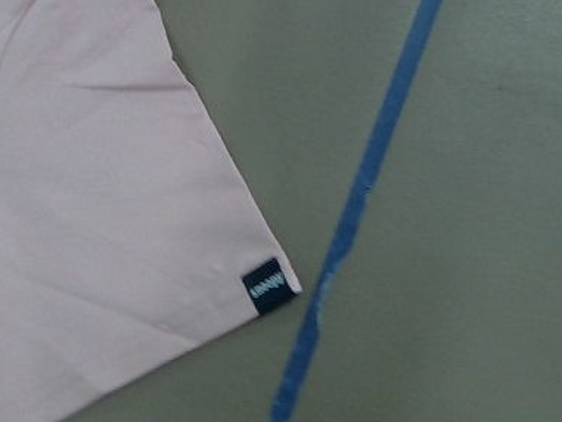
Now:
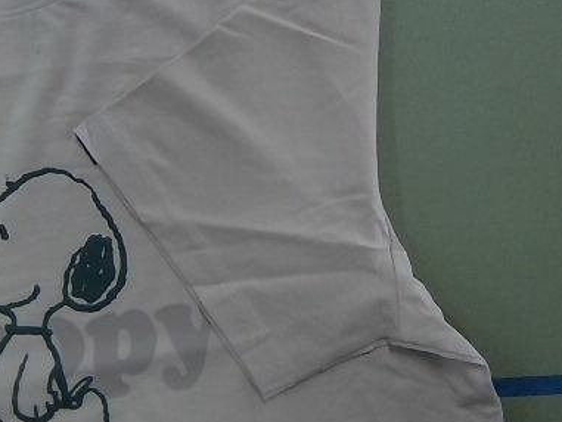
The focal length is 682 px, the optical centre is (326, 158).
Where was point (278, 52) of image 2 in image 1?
out of view
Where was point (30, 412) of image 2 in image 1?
out of view
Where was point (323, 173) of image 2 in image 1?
out of view
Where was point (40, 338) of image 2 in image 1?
out of view
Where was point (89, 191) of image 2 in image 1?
out of view
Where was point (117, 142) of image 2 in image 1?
out of view
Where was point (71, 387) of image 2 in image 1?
out of view
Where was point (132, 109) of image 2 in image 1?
out of view
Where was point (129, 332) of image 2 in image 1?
out of view
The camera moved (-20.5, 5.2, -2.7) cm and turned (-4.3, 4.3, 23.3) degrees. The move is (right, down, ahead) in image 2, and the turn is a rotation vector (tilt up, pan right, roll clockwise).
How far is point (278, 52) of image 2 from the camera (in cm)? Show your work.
In image 1: out of view, so can't triangulate
Depth by eye ≈ 36.1 cm
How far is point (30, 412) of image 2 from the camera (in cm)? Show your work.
In image 1: out of view, so can't triangulate
Depth by eye ≈ 36.1 cm
